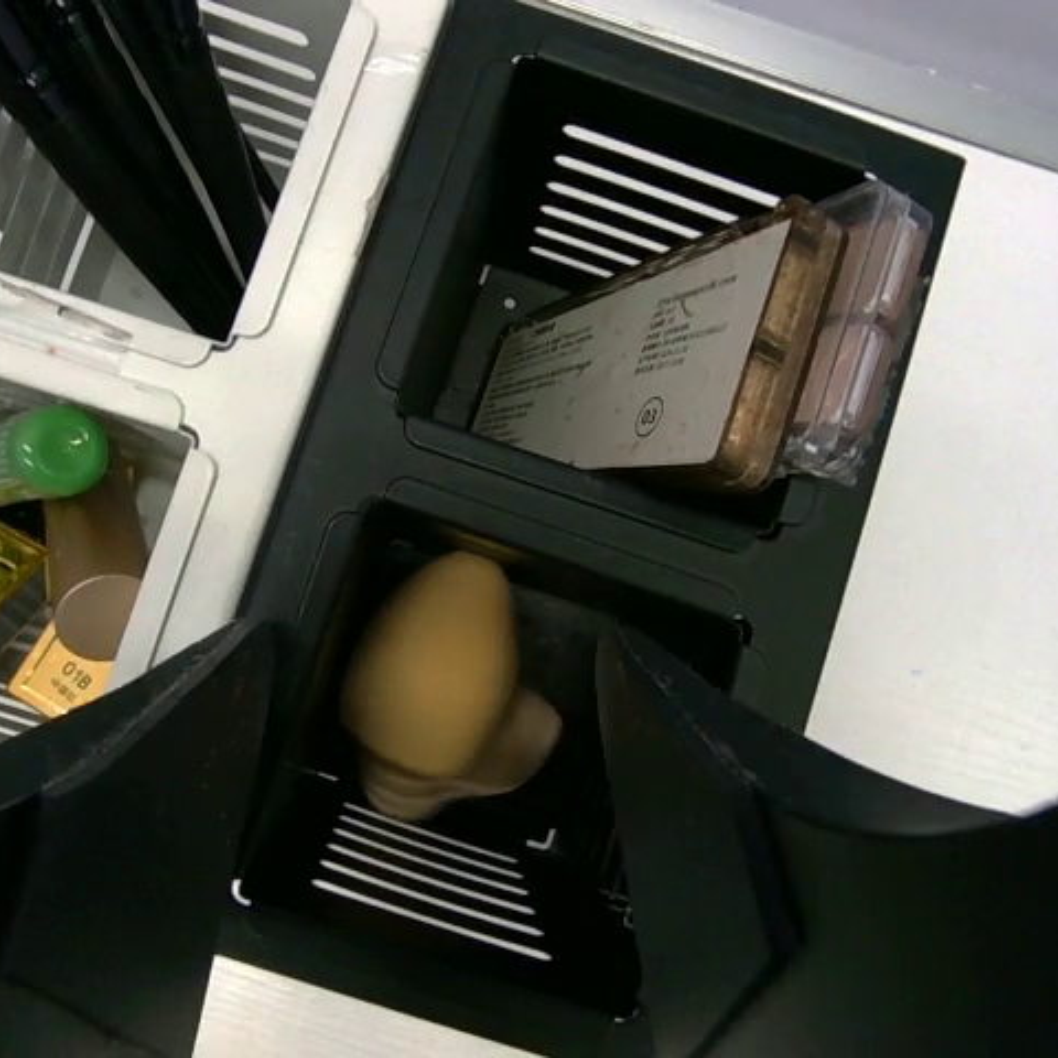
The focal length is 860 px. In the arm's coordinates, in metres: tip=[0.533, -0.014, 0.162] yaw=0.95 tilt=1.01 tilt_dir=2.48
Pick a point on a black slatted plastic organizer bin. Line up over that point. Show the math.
Black slatted plastic organizer bin: at (578, 144)
Going straight down, the gripper lands at: (426, 643)
Error right in the image ≈ 0.031 m
Error up in the image ≈ 0.107 m
Image right, in the arm's axes = (cos(yaw), sin(yaw)) = (cos(0.95), sin(0.95)) = (0.582, 0.813)
Image up, in the arm's axes = (-sin(yaw), cos(yaw)) = (-0.813, 0.582)
Move = error right * image right + error up * image up = 0.031 * (0.582, 0.813) + 0.107 * (-0.813, 0.582) = (-0.069, 0.087) m
Goal = tip + move = (0.533, -0.014) + (-0.069, 0.087) = (0.464, 0.073) m
Length of the move = sqrt((-0.069)^2 + 0.087^2) = 0.111 m
Lined up before the move (within 0.02 m)? 0.111 >= 0.02, so no
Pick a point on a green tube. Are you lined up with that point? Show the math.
Green tube: at (45, 452)
Going straight down, the gripper lands at: (426, 643)
Error right in the image ≈ -0.076 m
Error up in the image ≈ 0.036 m
Image right, in the arm's axes = (cos(yaw), sin(yaw)) = (cos(0.95), sin(0.95)) = (0.582, 0.813)
Image up, in the arm's axes = (-sin(yaw), cos(yaw)) = (-0.813, 0.582)
Move = error right * image right + error up * image up = -0.076 * (0.582, 0.813) + 0.036 * (-0.813, 0.582) = (-0.073, -0.041) m
Goal = tip + move = (0.533, -0.014) + (-0.073, -0.041) = (0.460, -0.055) m
Length of the move = sqrt((-0.073)^2 + (-0.041)^2) = 0.084 m
Lined up (within 0.02 m)? 0.084 >= 0.02, so no
